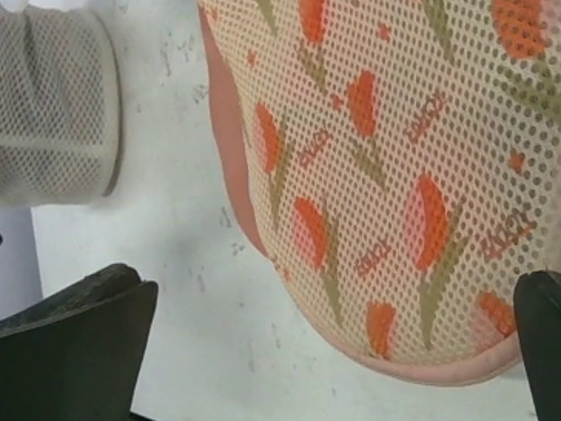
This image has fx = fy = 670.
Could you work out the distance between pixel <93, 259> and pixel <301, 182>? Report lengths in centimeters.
41.5 cm
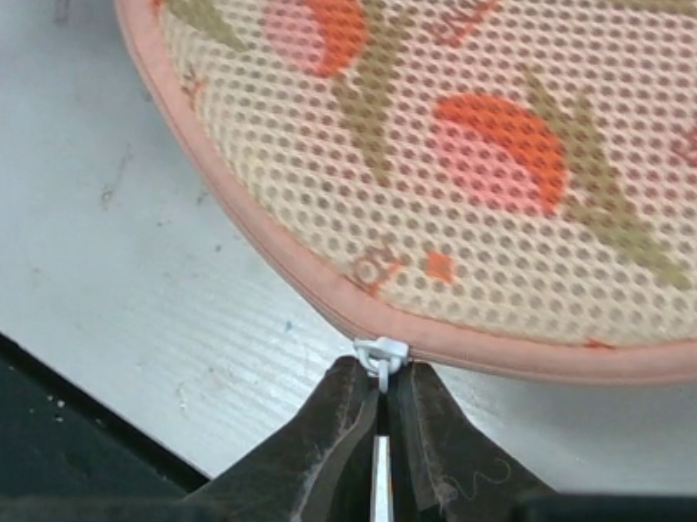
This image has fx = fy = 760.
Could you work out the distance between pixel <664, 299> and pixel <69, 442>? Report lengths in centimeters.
19.8 cm
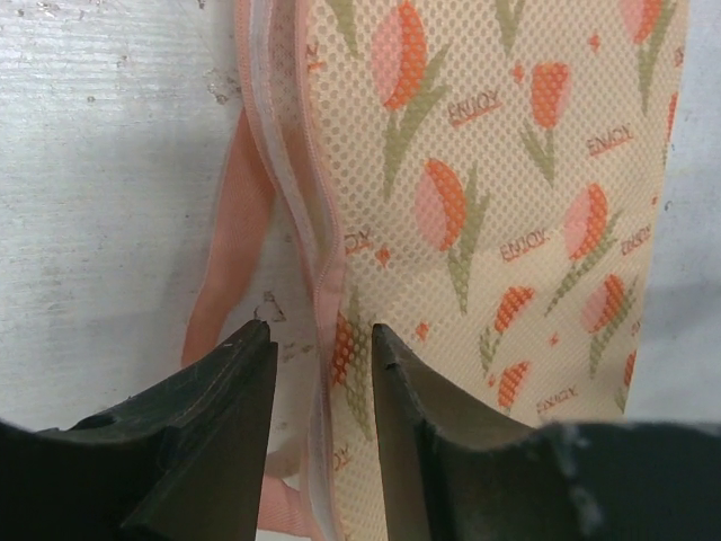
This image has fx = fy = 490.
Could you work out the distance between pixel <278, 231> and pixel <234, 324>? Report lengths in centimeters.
3.8 cm
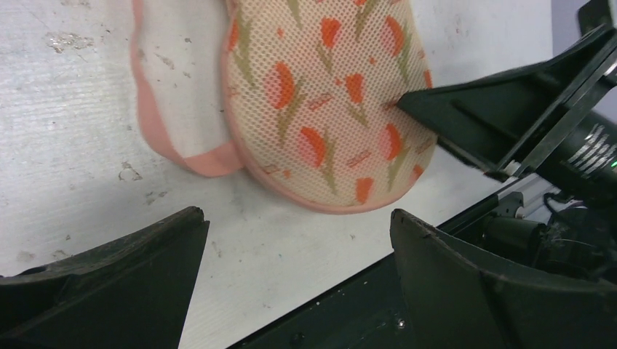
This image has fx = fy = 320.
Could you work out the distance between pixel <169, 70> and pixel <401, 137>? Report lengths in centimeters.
18.0 cm
